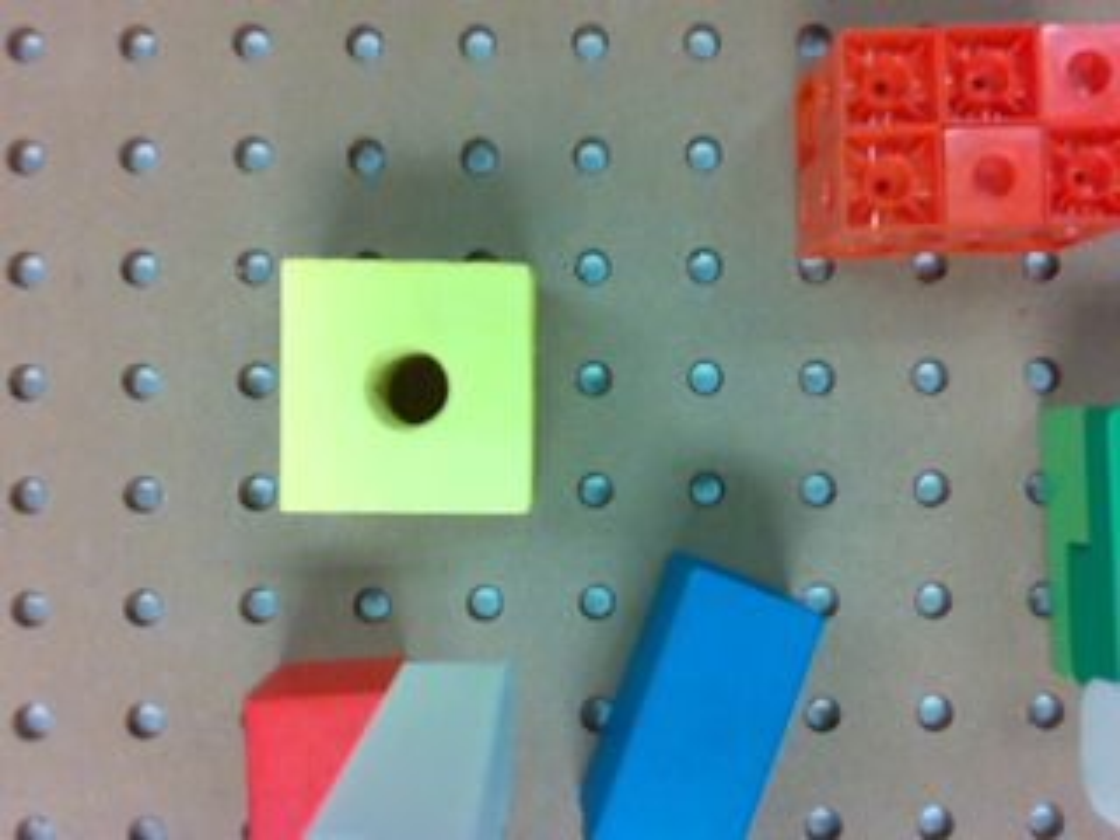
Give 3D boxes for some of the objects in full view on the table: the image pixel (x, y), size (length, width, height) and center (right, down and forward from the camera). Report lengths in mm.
1. yellow cube block: [407, 386], [50, 48, 32], [-30, -6, 227] mm

